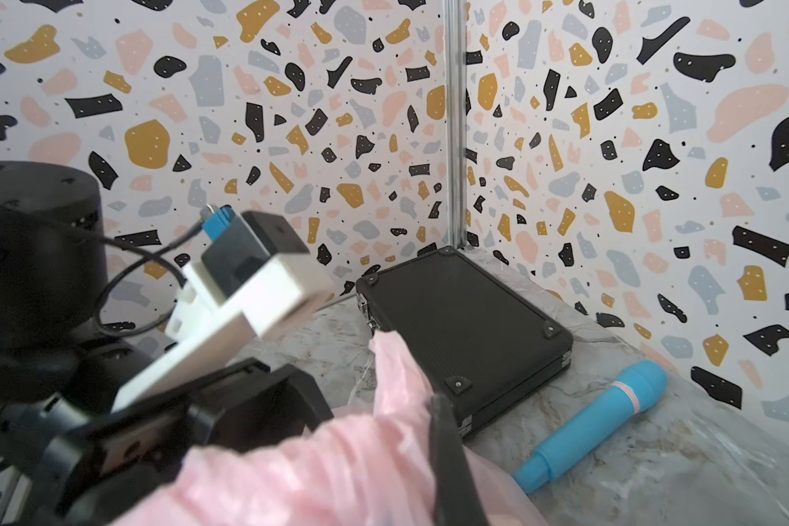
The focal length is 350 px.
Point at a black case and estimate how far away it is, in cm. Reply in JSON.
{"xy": [486, 345], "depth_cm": 45.8}
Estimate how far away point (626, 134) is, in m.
0.482
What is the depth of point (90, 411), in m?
0.150
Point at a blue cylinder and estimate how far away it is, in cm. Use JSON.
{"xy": [635, 390], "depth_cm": 41.4}
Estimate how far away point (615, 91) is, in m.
0.482
